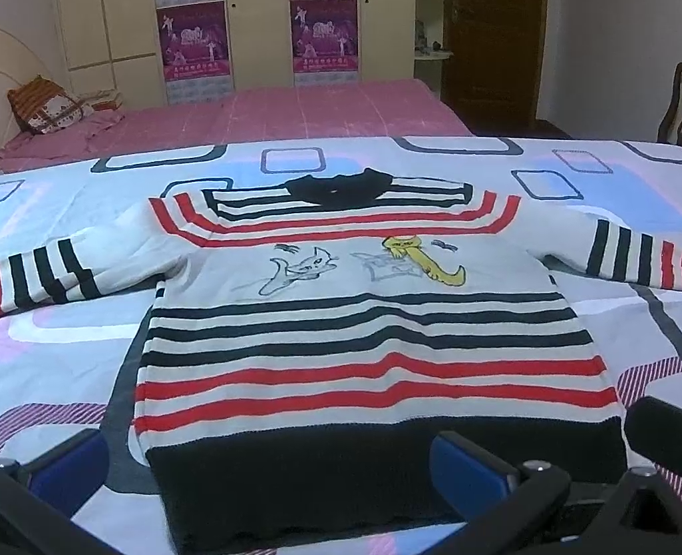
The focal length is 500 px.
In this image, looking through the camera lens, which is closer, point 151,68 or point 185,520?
point 185,520

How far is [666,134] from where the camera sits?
2.211 metres

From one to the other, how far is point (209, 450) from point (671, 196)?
87.5 centimetres

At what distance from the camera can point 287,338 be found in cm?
43.2

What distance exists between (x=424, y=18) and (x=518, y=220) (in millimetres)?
2878

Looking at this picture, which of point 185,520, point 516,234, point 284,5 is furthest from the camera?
point 284,5

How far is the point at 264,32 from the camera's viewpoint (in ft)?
8.262

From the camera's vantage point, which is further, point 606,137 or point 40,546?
point 606,137

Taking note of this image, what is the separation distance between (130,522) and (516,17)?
12.376ft

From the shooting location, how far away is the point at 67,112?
1.879 metres

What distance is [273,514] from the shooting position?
0.943 ft

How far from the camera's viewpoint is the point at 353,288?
0.497 meters

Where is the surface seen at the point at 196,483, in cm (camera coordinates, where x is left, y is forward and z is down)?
(9.5, 30.2, 13.9)

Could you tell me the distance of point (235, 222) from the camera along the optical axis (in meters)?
0.612

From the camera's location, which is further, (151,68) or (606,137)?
(606,137)

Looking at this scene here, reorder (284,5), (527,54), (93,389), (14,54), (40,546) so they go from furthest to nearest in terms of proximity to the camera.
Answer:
(527,54) → (284,5) → (14,54) → (93,389) → (40,546)

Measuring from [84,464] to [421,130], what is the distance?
1.685 meters

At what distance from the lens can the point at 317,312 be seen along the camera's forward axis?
0.464 m

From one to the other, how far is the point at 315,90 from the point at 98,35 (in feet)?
4.409

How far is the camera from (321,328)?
443mm

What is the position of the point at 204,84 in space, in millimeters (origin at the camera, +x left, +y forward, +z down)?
(749, 2610, -1123)

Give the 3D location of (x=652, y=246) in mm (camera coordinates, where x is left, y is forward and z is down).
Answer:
(-442, 594, -51)

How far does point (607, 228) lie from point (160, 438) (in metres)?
0.627
